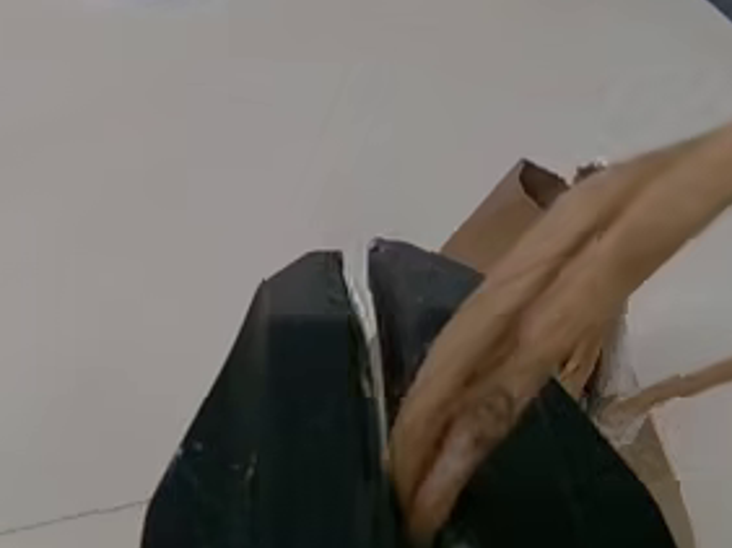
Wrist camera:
camera-nearest of pixel column 538, row 385 and pixel column 458, row 40: pixel column 538, row 385
measured depth of pixel column 450, row 331 (cm): 7.1
measured depth of pixel column 442, row 55 (cm): 49.9
measured depth of pixel column 574, row 19 (cm): 52.8
depth at pixel column 302, row 50 (cm): 50.1
distance from camera to pixel column 395, row 502 (cm): 6.5
